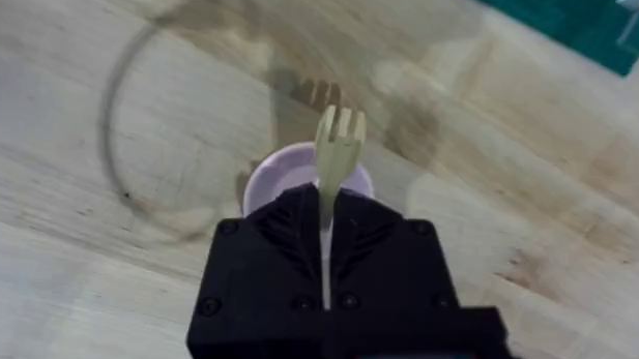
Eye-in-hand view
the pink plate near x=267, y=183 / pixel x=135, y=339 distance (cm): 14.2
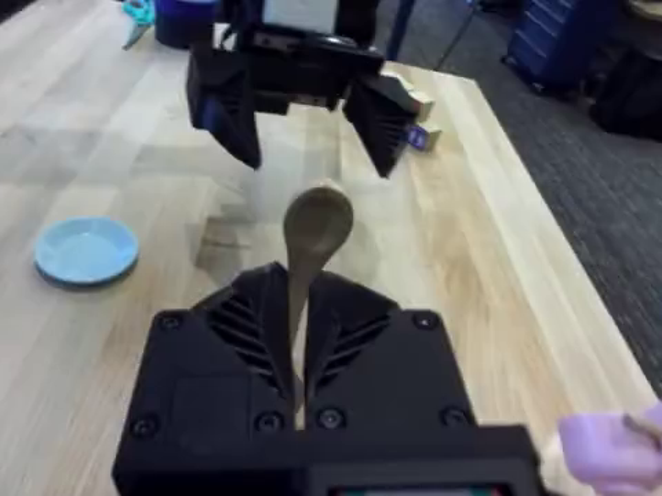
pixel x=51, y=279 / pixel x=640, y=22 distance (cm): 437.7
